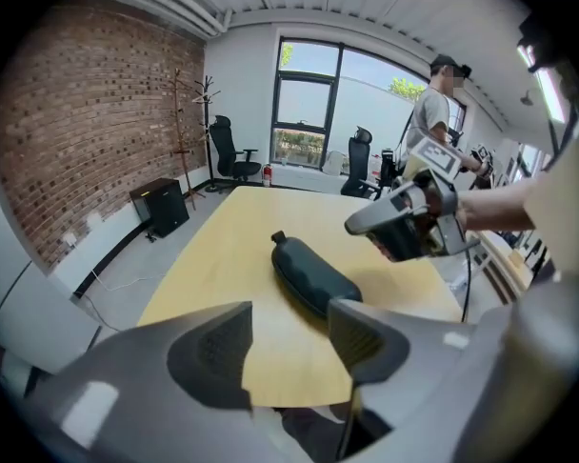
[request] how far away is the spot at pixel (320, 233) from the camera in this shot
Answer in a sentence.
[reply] The scene depth at the spot at pixel (320, 233) is 34.8 centimeters.
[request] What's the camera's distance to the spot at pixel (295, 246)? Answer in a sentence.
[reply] The spot at pixel (295, 246) appears at a camera distance of 23.3 centimeters.
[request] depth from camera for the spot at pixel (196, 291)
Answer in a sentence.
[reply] The estimated depth of the spot at pixel (196, 291) from the camera is 18.9 centimeters.
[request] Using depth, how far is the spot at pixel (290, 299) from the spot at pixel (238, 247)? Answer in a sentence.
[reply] From the spot at pixel (290, 299) to the spot at pixel (238, 247) it is 14.8 centimeters.
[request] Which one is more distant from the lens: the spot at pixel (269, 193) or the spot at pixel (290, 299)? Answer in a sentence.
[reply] Depth comparison of the spot at pixel (269, 193) and the spot at pixel (290, 299): the farther is the spot at pixel (269, 193).
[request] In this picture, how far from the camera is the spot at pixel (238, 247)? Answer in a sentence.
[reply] The scene depth at the spot at pixel (238, 247) is 27.9 centimeters.
